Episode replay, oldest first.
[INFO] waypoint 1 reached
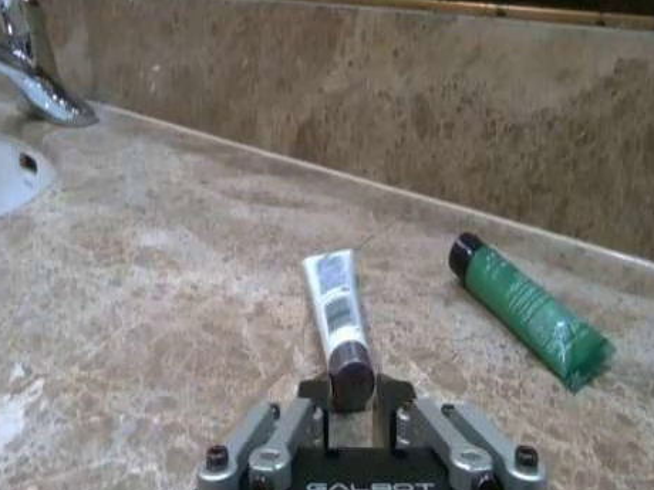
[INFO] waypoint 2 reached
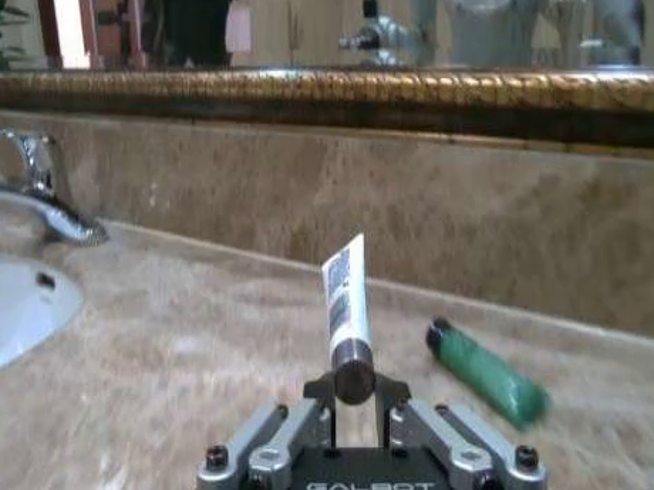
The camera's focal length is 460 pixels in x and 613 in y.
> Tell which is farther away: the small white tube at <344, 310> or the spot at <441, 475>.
the small white tube at <344, 310>
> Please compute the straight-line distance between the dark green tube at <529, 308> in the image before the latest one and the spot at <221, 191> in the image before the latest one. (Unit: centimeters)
28.3 centimeters
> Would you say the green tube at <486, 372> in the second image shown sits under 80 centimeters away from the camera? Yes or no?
yes
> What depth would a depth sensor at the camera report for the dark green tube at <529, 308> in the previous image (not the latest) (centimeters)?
26.0 centimeters
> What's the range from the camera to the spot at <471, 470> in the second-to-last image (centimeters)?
12.3 centimeters
